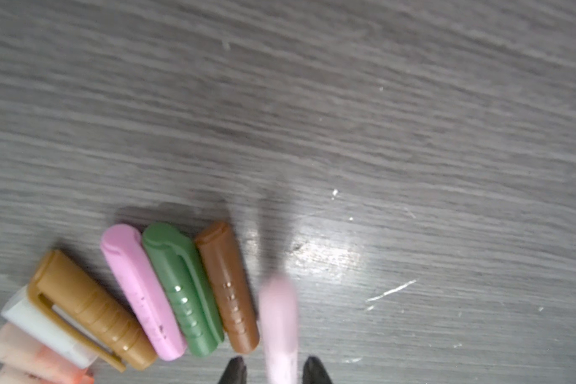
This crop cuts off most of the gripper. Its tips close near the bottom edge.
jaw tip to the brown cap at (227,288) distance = 0.031 m.
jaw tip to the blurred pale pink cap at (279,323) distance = 0.026 m.
